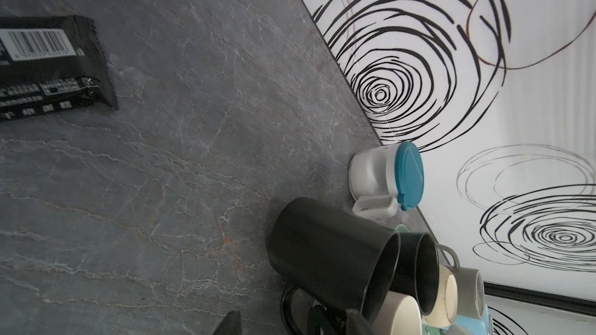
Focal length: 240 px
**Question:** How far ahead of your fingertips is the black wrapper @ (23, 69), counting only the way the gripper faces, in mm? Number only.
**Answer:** 79

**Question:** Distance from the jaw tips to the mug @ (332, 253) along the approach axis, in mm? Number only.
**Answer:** 84

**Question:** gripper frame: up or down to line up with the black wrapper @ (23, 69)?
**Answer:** up

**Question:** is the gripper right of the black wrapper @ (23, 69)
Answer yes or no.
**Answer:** yes

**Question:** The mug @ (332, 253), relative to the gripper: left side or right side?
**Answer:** right

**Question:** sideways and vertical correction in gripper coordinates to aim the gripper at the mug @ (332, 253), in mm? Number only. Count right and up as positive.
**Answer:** (32, -41)

